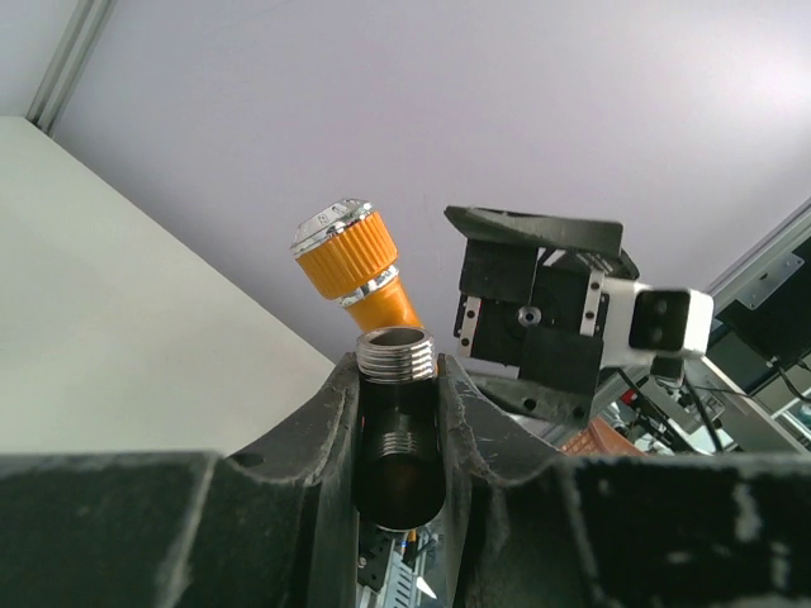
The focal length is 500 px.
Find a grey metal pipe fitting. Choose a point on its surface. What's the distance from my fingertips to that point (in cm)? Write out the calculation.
Where the fingertips would meet: pixel (401, 366), depth ≈ 14.9 cm
Grey metal pipe fitting: pixel (397, 359), depth ≈ 12.7 cm
Ahead = object depth - fingertip depth = 12.7 - 14.9 = -2.2 cm
Right of the fingertips ≈ -0.1 cm
Down from the fingertips ≈ -0.5 cm
Distance = √(ahead² + right² + down²) = √((-2.2)² + (-0.1)² + (-0.5)²) = 2.3 cm
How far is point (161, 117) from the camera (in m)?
0.81
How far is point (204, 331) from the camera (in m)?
0.68
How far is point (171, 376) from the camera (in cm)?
57.6
